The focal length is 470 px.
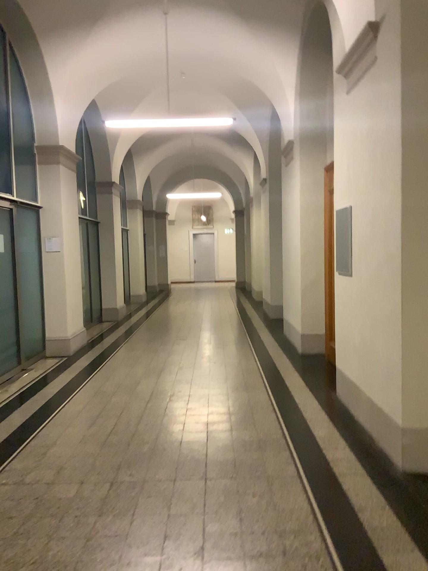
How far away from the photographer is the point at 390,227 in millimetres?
3123

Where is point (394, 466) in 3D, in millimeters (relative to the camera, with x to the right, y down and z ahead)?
(1189, 1224, 3107)

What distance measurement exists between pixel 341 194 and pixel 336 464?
234cm

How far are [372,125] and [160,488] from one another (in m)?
2.85

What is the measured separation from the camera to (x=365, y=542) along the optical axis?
2.37 m

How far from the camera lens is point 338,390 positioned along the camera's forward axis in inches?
186

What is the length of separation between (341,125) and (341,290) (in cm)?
153

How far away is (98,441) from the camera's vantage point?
3.68m

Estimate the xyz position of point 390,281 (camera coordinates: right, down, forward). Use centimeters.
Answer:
(118, 1, 315)

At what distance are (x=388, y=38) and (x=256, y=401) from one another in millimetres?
3179

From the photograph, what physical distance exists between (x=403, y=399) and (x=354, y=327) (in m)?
1.07

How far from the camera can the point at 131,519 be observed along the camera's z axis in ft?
8.57

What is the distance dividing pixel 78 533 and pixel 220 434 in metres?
1.48

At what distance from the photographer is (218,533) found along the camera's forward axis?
247cm

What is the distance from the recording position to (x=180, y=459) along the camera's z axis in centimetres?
334

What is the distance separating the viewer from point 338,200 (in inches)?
173

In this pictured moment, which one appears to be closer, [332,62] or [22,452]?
[22,452]

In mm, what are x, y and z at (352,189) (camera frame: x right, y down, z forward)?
(1169, -752, 3982)

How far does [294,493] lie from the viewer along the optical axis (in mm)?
2844
